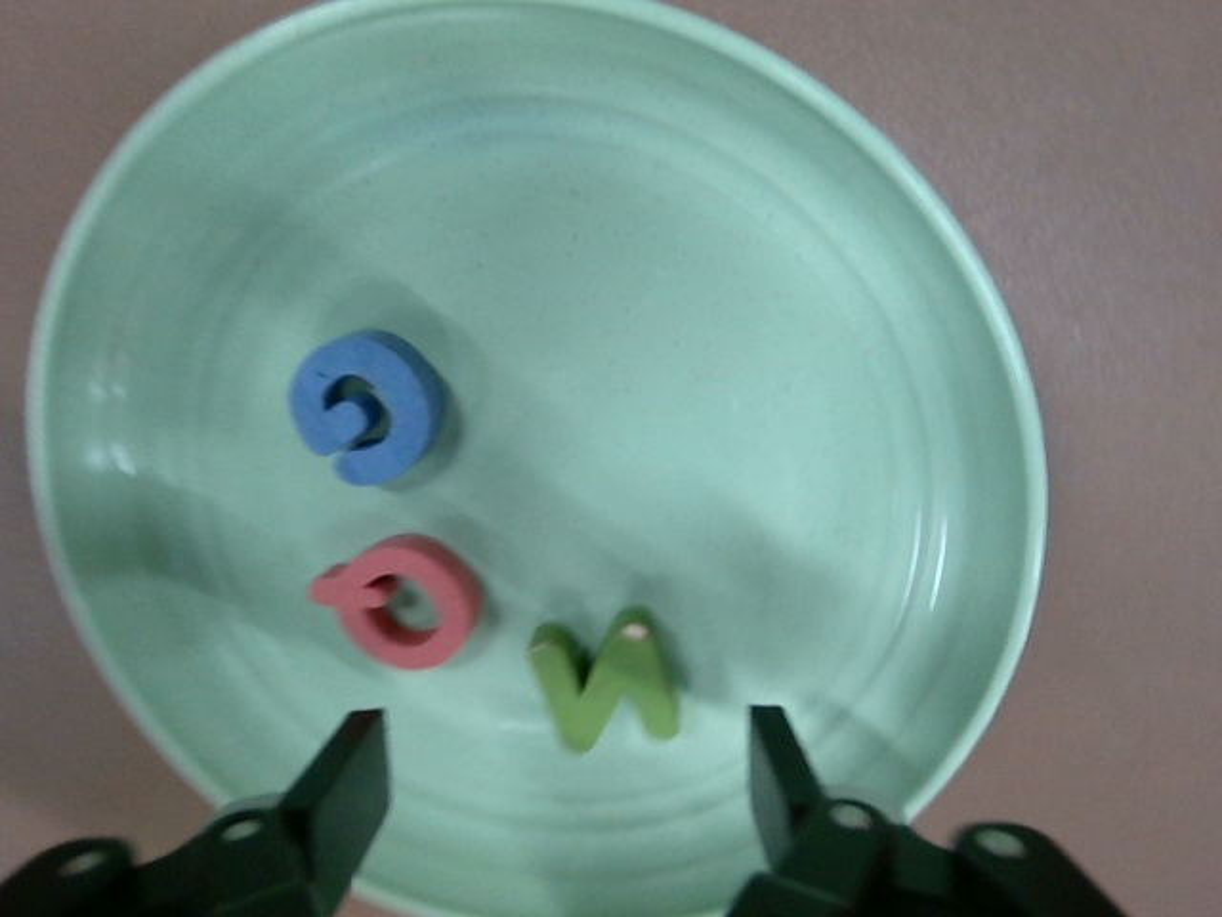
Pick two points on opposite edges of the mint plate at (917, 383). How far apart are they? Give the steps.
Physical size ≈ 19.1 cm
Edges: (31, 458), (1043, 458)
Size in the image = 1043 − 31 = 1012 px
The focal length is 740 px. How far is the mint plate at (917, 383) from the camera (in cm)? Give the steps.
Depth = focal length × physical size ÷ size in the image = 740 × 19.1 ÷ 1012 = 14.0 cm
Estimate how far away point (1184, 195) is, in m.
0.133
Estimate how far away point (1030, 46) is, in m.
0.129
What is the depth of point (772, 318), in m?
0.144
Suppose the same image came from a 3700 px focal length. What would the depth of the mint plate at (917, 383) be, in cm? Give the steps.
Depth = focal length × physical size ÷ size in the image = 3700 × 19.1 ÷ 1012 = 69.8 cm
